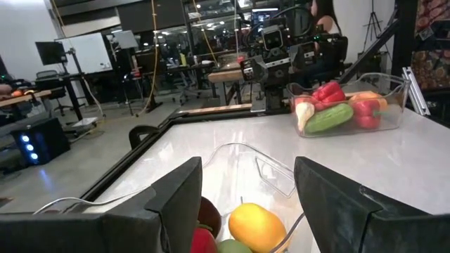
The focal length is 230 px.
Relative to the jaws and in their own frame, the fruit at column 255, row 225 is 2.1 centimetres to the right, 13.1 centimetres down and 10.3 centimetres forward.
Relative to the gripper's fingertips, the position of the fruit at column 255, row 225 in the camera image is lower.
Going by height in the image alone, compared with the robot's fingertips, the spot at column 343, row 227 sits lower.
